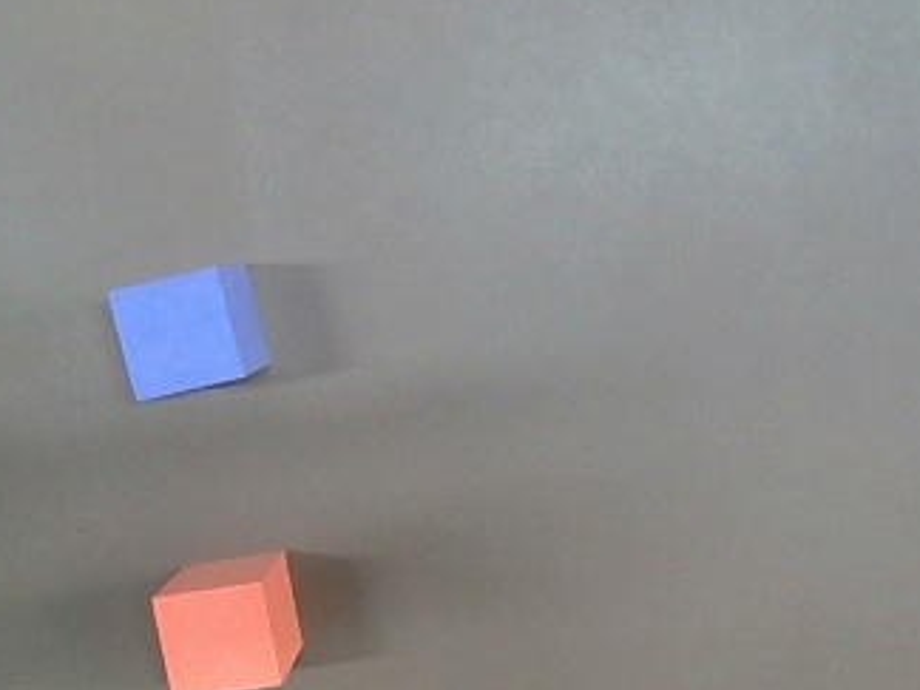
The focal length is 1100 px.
Input: If a hand at the photo's centre retreats from the blue block at (188, 327), does it go left or right?
Output: Right
Input: If pixels are streamed from the bottom row upward, does the blue block at (188, 327) arrive after the orange block at (228, 620)?
Output: Yes
